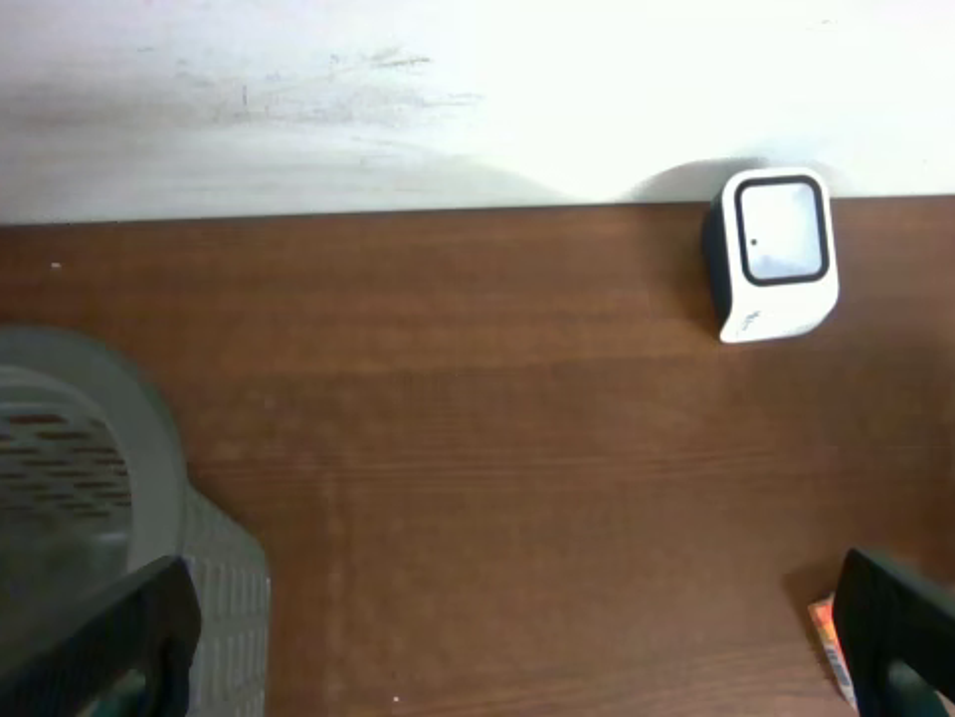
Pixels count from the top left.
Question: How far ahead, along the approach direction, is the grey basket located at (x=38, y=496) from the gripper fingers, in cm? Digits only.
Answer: 24.7

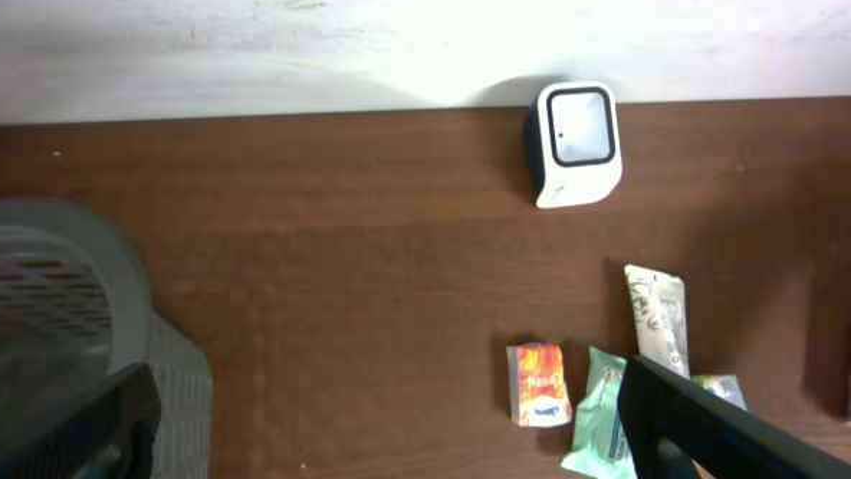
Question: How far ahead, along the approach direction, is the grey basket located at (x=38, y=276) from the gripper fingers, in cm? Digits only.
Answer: 16.7

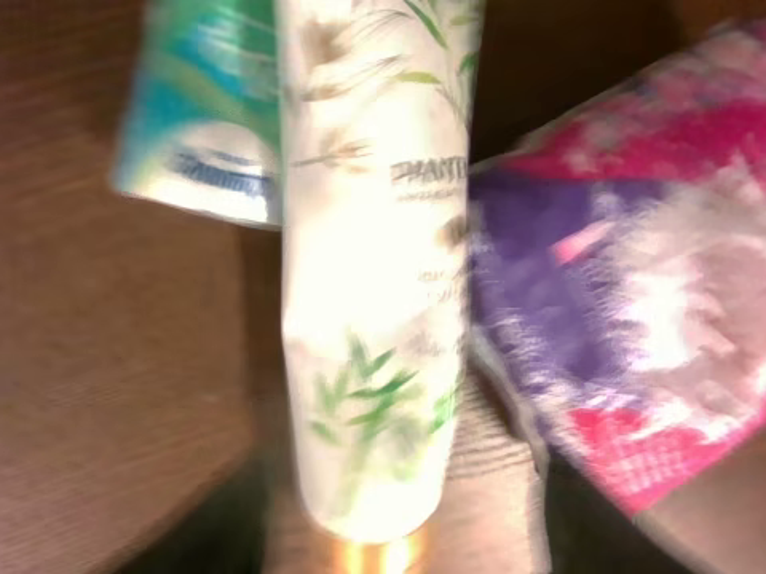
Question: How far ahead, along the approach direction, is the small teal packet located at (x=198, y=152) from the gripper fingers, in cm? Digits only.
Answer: 8.2

